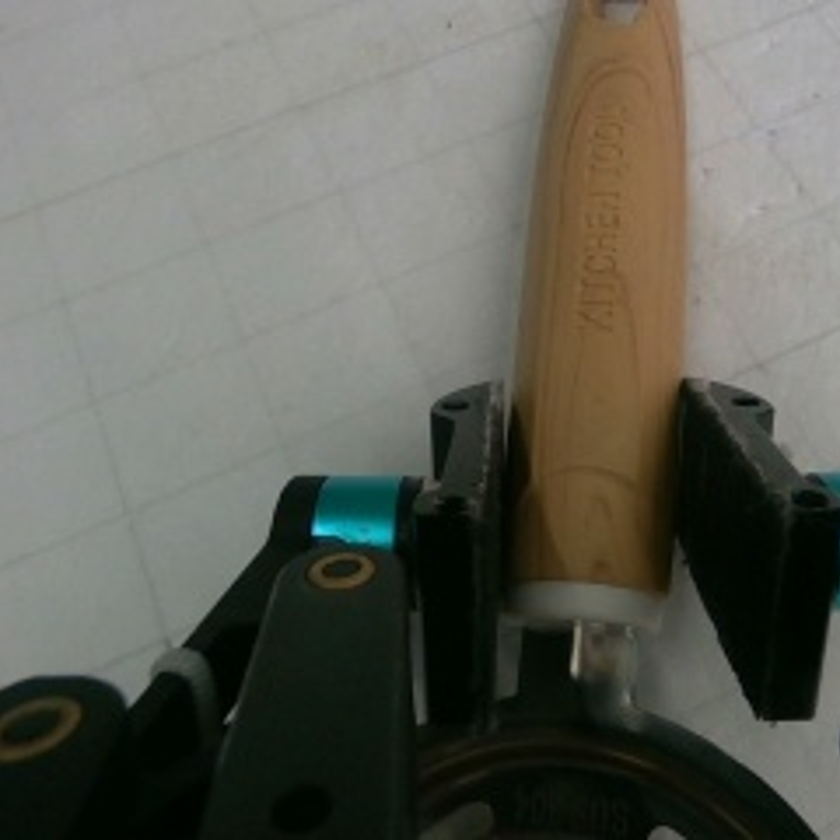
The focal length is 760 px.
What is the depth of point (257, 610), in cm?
6.8
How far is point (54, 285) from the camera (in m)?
0.125
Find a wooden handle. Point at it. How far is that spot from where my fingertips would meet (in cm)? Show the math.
Where the fingertips would meet: pixel (575, 462), depth ≈ 11.2 cm
Wooden handle: pixel (603, 260), depth ≈ 9.4 cm
Forward = object depth - fingertip depth = 9.4 - 11.2 = -1.8 cm
Right of the fingertips ≈ 0.2 cm
Down from the fingertips ≈ -2.6 cm
Straight-line distance = √(forward² + right² + down²) = √((-1.8)² + 0.2² + (-2.6)²) = 3.2 cm
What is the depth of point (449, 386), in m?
0.117
